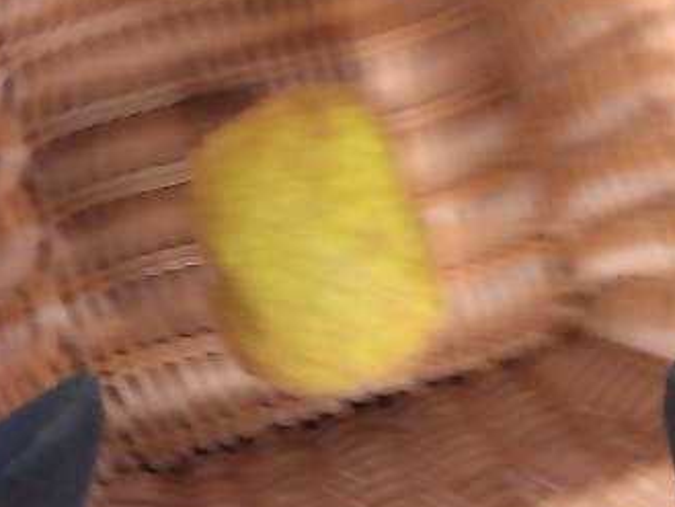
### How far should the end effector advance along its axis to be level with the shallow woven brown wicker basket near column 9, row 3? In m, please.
0.143

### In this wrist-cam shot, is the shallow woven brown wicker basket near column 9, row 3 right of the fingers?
no

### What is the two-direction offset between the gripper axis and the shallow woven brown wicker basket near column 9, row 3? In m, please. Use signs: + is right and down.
[-0.101, -0.025]

